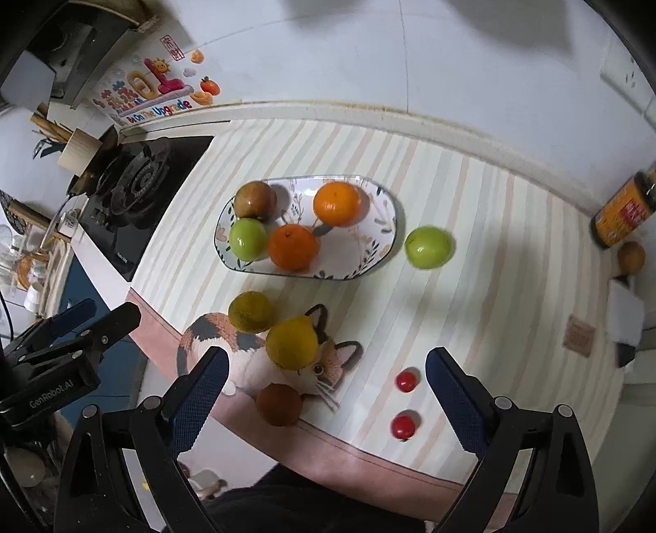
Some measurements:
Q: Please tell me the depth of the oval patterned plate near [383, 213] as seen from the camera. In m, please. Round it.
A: 0.33 metres
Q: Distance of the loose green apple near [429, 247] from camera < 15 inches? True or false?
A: true
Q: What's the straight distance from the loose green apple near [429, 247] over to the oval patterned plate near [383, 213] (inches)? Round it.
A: 3 inches
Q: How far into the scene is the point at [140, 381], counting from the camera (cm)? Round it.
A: 124 centimetres
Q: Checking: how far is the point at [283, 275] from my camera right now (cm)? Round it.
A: 33 centimetres
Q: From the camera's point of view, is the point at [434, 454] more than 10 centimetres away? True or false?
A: true
